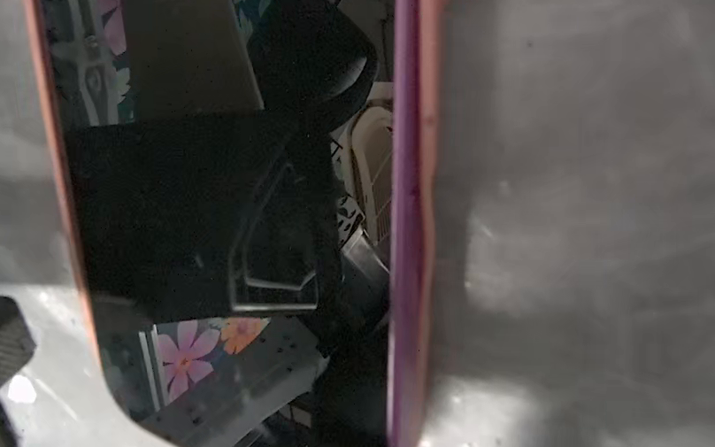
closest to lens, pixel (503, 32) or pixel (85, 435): Pixel (503, 32).
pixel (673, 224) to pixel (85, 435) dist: 15.2 cm.
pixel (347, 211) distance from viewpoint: 9.3 cm.
